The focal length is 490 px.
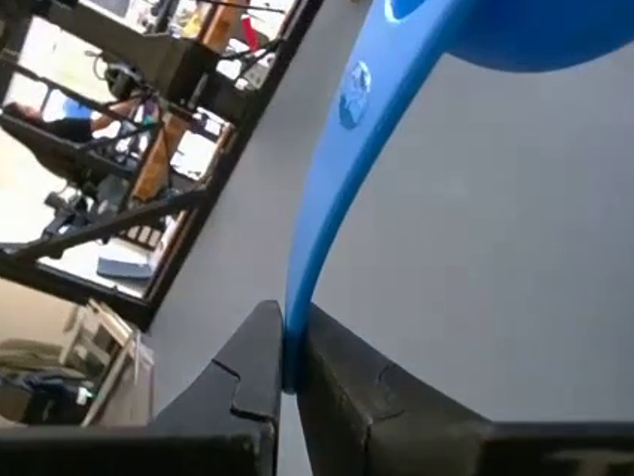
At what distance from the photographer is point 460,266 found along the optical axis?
26.8 cm

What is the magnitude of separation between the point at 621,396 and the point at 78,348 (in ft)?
9.992

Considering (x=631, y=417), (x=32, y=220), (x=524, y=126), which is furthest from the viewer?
(x=32, y=220)

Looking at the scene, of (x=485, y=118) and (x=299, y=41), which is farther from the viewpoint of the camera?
(x=299, y=41)

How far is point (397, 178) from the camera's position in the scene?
35.2 centimetres

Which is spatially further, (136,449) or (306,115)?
(306,115)

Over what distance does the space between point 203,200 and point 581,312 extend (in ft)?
1.978

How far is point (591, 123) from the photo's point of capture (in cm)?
23.6

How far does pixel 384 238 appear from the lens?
13.27 inches

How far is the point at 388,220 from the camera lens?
1.115ft

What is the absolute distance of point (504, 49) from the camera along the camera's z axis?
7.8 cm

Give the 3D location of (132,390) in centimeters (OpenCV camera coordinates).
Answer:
(-27.8, 22.9, 70.2)

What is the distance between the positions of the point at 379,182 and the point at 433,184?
0.200 ft

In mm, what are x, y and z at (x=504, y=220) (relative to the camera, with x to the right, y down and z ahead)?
(91, -9, 255)

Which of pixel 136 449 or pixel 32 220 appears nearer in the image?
pixel 136 449

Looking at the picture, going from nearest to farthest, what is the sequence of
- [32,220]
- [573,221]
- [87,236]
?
1. [573,221]
2. [87,236]
3. [32,220]

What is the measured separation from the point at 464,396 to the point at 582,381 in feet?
0.175

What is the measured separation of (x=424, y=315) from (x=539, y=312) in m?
0.067

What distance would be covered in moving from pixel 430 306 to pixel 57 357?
283.9 centimetres

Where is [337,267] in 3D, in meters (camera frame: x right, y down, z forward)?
(0.014, 0.022, 0.371)

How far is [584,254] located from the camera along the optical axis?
0.699 feet

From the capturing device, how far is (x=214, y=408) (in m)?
0.061

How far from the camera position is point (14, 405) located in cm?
76.7
